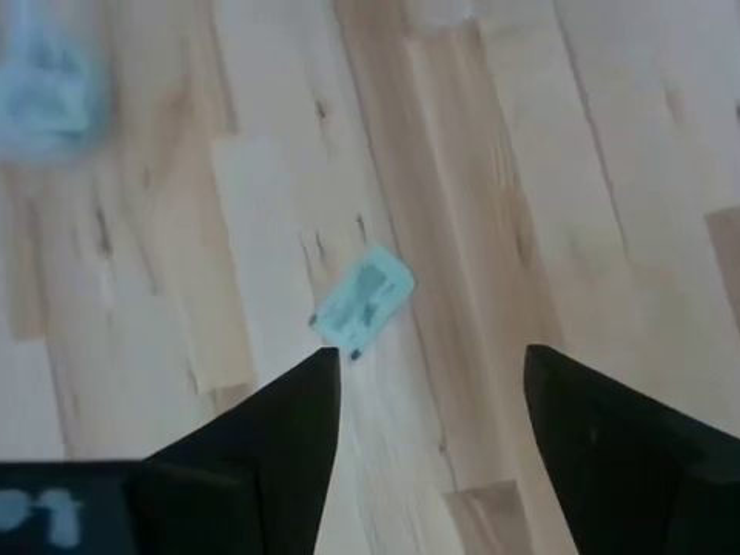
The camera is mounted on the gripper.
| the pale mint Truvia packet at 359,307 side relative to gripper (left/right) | left |
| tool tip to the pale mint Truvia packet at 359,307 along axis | 0.16 m |
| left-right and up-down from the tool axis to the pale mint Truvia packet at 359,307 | left 0.03 m, then down 0.05 m |
